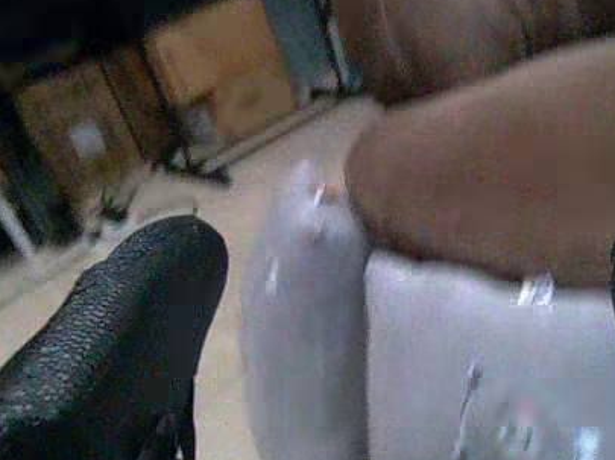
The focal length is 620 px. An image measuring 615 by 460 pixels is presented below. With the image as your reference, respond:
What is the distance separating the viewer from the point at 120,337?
2.72 inches

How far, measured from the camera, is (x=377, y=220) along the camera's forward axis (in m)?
0.62

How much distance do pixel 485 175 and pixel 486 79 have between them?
317mm

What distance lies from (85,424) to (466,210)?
0.48 metres

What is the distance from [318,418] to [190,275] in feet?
2.02

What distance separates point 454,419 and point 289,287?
0.25 m

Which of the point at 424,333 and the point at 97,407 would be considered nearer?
the point at 97,407

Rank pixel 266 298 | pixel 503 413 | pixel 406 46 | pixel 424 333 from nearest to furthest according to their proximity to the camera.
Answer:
pixel 503 413 → pixel 424 333 → pixel 266 298 → pixel 406 46

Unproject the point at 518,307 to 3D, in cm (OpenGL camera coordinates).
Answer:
(14.9, -5.5, -42.7)

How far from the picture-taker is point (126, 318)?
0.07m

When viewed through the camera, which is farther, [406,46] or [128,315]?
[406,46]

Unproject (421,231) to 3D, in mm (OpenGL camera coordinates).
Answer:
(104, -2, -557)

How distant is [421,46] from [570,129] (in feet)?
0.97

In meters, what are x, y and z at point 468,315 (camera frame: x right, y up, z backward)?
(0.119, -0.063, -0.451)

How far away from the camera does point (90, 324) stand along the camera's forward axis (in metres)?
0.07

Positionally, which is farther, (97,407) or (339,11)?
(339,11)

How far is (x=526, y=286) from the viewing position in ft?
1.48

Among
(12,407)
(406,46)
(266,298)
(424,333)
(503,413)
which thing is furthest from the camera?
(406,46)

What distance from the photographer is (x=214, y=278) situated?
99 millimetres

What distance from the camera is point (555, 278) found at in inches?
17.78

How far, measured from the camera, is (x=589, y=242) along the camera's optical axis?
0.44m

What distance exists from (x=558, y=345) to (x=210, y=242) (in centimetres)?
35.0

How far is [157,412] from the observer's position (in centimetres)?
7.7
